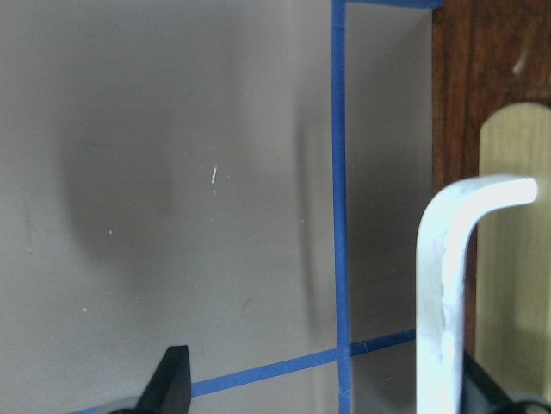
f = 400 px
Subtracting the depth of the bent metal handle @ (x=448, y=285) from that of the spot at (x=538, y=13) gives 3.0 inches.
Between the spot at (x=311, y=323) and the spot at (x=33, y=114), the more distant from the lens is the spot at (x=311, y=323).
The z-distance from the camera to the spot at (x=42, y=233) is 8.3 inches.
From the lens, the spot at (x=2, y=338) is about 8.3 inches away.
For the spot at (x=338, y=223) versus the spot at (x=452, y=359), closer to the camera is the spot at (x=452, y=359).
